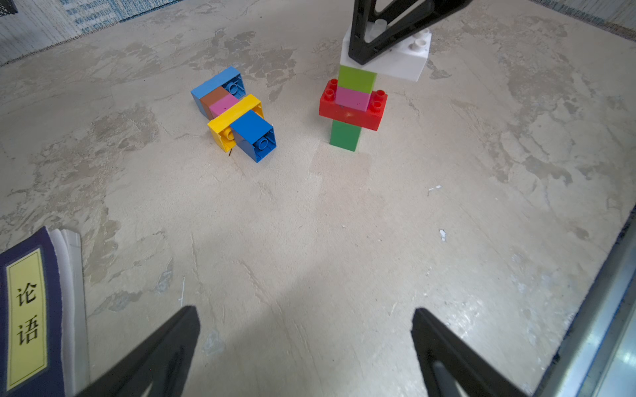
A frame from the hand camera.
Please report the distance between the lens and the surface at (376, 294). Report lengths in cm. 18.9 cm
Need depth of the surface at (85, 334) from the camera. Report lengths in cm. 17.7 cm
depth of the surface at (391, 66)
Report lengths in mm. 172 mm
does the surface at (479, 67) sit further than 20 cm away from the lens Yep
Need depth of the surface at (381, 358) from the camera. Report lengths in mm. 169 mm
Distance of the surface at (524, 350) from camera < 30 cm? Yep
